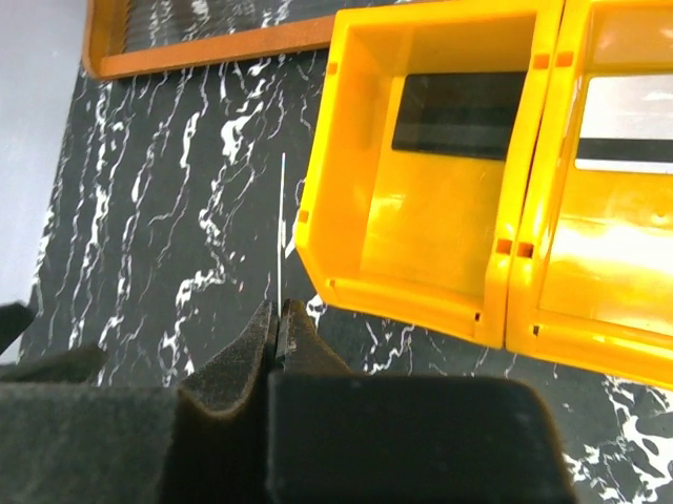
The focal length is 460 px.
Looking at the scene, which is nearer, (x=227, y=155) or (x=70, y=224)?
(x=227, y=155)

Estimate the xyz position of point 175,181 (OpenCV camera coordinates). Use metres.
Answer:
(-0.156, -0.068, 0.430)

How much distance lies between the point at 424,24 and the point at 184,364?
0.338 meters

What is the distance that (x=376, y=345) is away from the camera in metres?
0.331

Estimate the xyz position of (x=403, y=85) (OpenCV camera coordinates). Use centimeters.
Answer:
(4.6, -11.8, 32.6)

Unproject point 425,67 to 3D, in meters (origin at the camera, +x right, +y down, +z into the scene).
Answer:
(0.057, -0.121, 0.303)

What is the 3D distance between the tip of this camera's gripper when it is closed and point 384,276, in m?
0.181

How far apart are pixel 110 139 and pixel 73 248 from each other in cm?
13.3

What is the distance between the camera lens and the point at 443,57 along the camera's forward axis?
0.936ft

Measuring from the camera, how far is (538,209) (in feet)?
0.706

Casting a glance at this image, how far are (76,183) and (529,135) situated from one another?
481mm

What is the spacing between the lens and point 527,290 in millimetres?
220

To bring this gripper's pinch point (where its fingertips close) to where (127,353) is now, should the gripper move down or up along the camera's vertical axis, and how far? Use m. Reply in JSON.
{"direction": "down", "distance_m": 0.085}

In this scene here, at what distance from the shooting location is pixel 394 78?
0.328m

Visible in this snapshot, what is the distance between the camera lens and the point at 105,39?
0.450 metres

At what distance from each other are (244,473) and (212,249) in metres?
0.363

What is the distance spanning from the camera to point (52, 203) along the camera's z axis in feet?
1.713

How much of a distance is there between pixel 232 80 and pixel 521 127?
0.272 metres

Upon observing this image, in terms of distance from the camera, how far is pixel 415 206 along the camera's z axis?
1.051ft

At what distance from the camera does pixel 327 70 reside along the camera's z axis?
0.269m

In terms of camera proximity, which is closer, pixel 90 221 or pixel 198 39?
pixel 198 39

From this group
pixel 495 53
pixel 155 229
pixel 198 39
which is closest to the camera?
pixel 495 53

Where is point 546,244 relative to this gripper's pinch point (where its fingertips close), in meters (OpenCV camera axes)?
(0.121, -0.023, 0.084)

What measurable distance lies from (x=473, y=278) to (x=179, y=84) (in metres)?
0.330

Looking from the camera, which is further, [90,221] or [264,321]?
[90,221]

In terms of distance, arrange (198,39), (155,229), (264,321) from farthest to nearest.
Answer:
1. (155,229)
2. (198,39)
3. (264,321)

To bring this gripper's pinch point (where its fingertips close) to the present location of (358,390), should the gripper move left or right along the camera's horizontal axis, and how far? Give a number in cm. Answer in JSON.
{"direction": "right", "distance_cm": 2.0}
